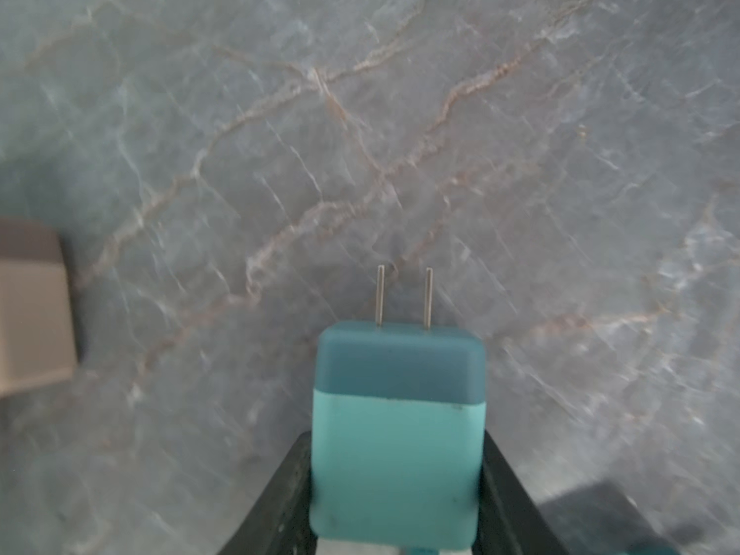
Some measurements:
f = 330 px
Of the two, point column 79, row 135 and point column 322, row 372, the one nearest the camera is point column 322, row 372.
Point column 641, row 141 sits 10.0 cm from the camera.
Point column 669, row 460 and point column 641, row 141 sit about 9.3 cm from each other.
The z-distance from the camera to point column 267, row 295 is 11.0 cm.
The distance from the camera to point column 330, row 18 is 11.3 cm.
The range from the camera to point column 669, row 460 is 9.4 cm.
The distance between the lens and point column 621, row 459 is 9.6 cm.
